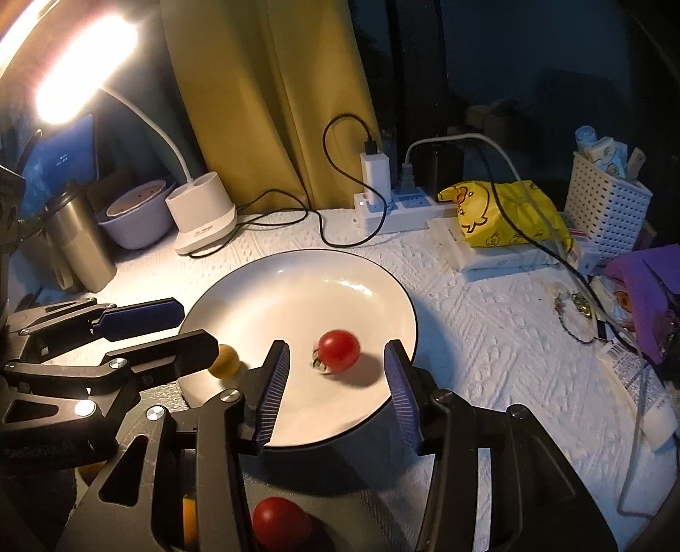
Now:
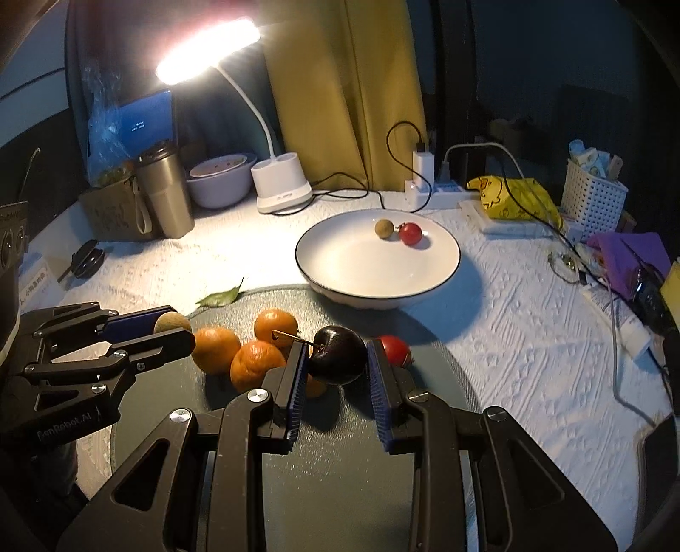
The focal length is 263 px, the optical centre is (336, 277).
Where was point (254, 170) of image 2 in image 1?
[168, 201]
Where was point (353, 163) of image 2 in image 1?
[285, 177]
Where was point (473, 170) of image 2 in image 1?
[445, 174]
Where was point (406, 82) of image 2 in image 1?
[342, 59]
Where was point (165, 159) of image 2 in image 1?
[69, 204]
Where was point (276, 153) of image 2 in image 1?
[194, 175]
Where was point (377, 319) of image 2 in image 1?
hidden
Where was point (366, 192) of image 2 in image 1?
[304, 213]
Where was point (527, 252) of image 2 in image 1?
[525, 297]
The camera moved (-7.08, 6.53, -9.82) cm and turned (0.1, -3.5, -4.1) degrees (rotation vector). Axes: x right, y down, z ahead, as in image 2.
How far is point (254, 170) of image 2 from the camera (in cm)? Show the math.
Match in image 1: (168, 201)
Lens distortion: too large to triangulate
Estimated depth ≈ 43.0 cm
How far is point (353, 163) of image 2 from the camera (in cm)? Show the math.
Match in image 1: (285, 177)
Lens distortion: too large to triangulate
Estimated depth ≈ 45.2 cm
